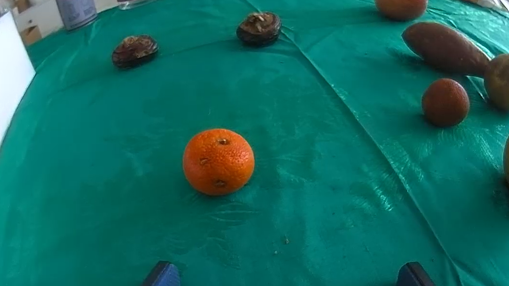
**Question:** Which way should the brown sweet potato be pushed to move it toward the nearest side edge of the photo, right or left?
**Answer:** right

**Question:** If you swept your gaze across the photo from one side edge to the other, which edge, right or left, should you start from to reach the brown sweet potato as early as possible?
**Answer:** right

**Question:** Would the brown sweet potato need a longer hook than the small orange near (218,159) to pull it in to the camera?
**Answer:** yes

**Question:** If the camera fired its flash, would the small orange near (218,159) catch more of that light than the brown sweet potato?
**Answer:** yes

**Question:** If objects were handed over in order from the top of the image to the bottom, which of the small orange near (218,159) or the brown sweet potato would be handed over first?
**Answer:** the brown sweet potato

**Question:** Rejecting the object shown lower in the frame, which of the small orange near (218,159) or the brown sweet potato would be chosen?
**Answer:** the brown sweet potato

